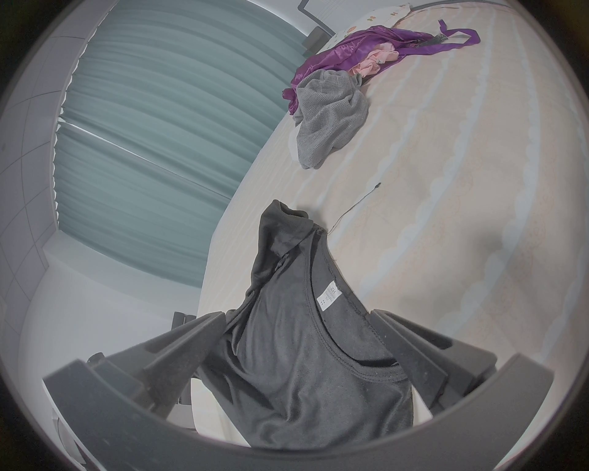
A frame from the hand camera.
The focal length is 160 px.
the point at (x=257, y=354) observed depth (cm) = 22.1
camera-nearest of the point at (x=178, y=253) and the point at (x=413, y=142) = point at (x=413, y=142)
the point at (x=168, y=190)/the point at (x=344, y=336) closer to camera = point at (x=344, y=336)
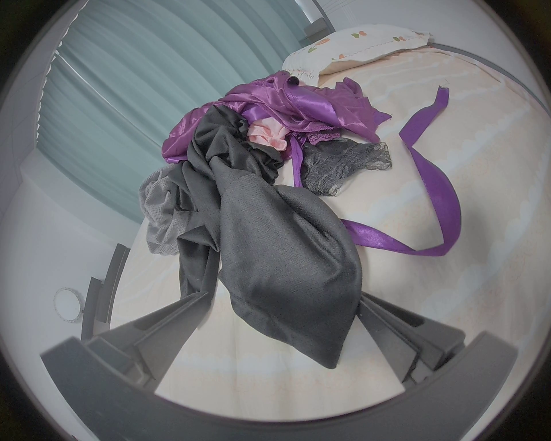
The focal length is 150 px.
the point at (x=362, y=262) observed depth (cm) = 8.8
camera-nearest of the point at (x=283, y=177) and the point at (x=245, y=346) = point at (x=245, y=346)
the point at (x=337, y=144)/the point at (x=263, y=125) closer to camera = point at (x=337, y=144)
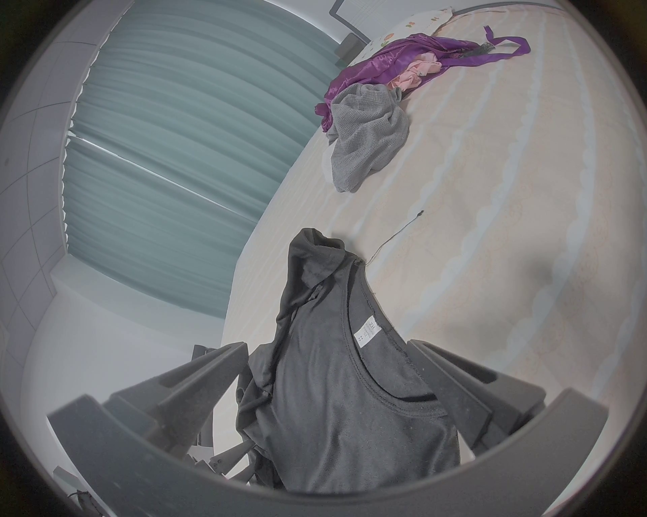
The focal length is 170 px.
the point at (x=399, y=234) observed depth (cm) = 19.2
camera-nearest of the point at (x=198, y=121) and the point at (x=257, y=387) = point at (x=257, y=387)
the point at (x=345, y=105)/the point at (x=169, y=180) closer to camera = point at (x=345, y=105)
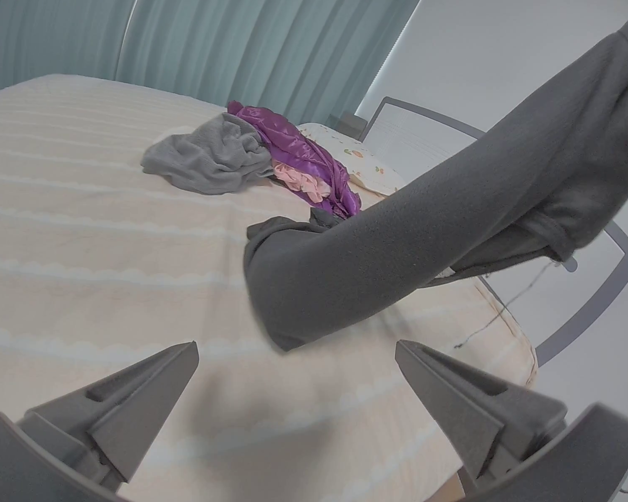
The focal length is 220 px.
the point at (x=259, y=334) observed depth (cm) = 20.4
camera-nearest of the point at (x=205, y=366) and the point at (x=453, y=224) = point at (x=453, y=224)
the point at (x=331, y=149)/the point at (x=325, y=406) closer to camera = point at (x=325, y=406)
